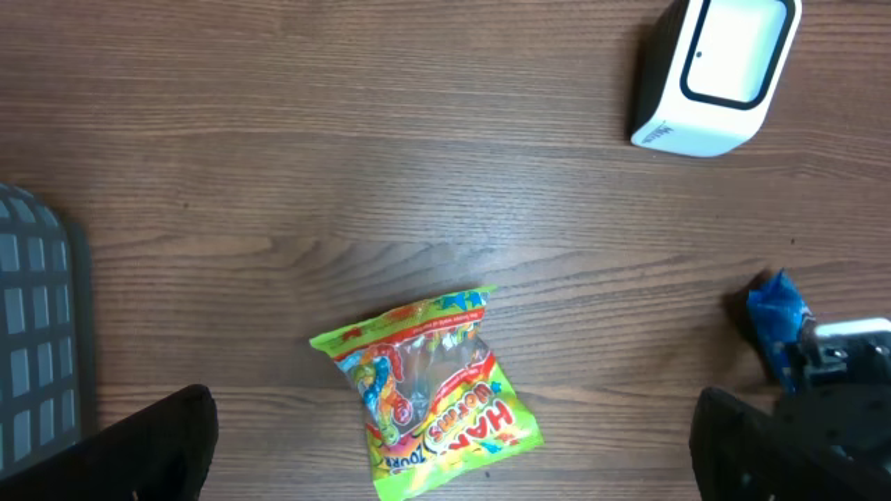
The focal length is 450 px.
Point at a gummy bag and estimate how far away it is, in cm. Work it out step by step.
Position in the image: (450, 419)
Endpoints: (399, 308), (457, 475)
Apparent size = √((457 - 399)² + (475 - 308)²) = 177 px
Actual size ≈ 14.5 cm
Distance = focal length · actual size / apparent size = 450 · 14.5 / 177 = 36.9 cm
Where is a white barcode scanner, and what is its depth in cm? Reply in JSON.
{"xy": [719, 43], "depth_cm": 33.9}
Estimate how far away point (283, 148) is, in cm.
37.9
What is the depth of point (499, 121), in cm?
39.9
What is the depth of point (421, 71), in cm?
39.3
